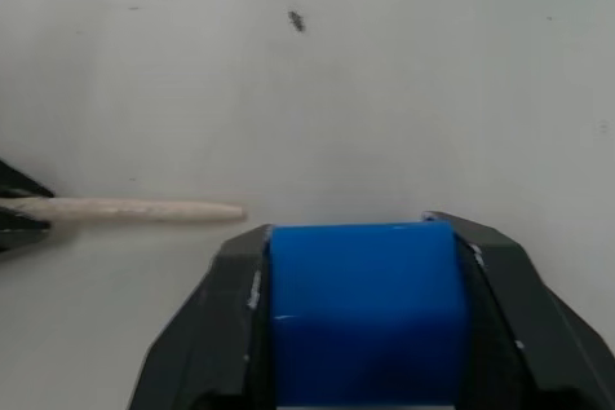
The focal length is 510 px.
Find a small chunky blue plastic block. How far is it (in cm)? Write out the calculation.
Pixel: (368, 304)
Edge pixels: (367, 225), (370, 403)
Size in the image = sqrt((370 - 367)^2 + (403 - 225)^2) = 178 px
True size: about 2.7 cm
Depth = focal length * true size / size in the image = 510 * 2.7 / 178 = 7.7 cm
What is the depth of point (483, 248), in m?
0.074
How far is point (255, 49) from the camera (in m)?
0.131
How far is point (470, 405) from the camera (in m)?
0.073
